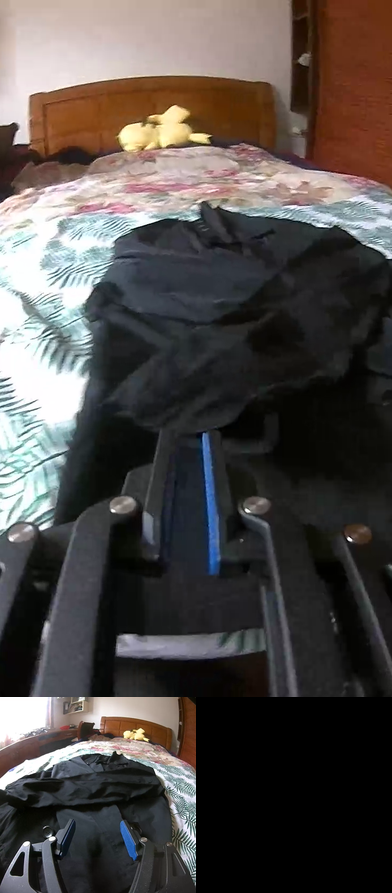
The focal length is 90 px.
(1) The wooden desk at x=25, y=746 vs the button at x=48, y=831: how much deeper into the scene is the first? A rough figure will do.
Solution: 65 centimetres
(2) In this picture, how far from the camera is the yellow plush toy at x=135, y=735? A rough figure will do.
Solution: 126 centimetres
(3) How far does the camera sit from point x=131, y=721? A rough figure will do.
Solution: 127 centimetres
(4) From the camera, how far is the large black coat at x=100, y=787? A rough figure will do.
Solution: 22 centimetres
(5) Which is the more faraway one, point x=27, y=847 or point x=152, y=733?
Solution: point x=152, y=733
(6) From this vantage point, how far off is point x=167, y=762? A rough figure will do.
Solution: 57 centimetres
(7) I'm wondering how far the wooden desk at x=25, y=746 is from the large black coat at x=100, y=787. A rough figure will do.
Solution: 125 centimetres
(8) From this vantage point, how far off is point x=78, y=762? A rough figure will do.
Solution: 39 centimetres
